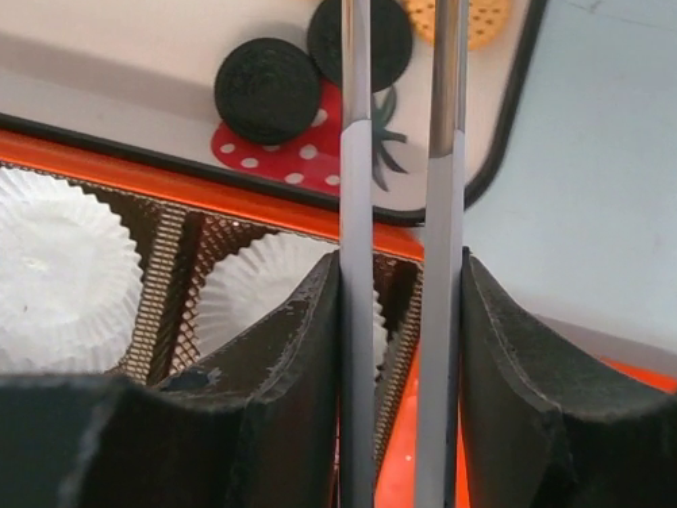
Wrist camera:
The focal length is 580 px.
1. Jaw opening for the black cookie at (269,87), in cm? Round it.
4
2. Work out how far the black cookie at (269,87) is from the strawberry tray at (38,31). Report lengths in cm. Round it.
10
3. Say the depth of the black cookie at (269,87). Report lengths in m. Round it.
0.25
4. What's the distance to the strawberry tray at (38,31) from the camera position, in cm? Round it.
24
